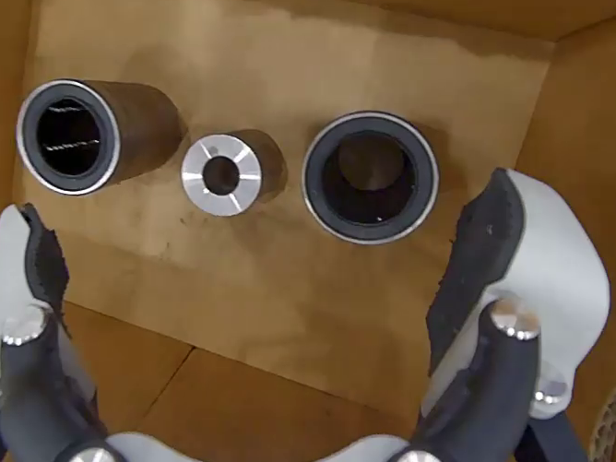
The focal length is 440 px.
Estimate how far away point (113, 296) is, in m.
0.280
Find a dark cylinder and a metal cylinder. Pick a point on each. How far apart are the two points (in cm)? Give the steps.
Dark cylinder: pixel (370, 169), depth ≈ 22.3 cm
Metal cylinder: pixel (83, 136), depth ≈ 21.7 cm
Offset across the image ≈ 14.4 cm
Depth offset = 22.3 - 21.7 = 0.6 cm
Total distance = sqrt(offset across the image^2 + depth offset^2) = sqrt(14.4^2 + 0.6^2) = 14.4 cm
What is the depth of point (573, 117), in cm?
16.7
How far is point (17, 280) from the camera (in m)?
0.093
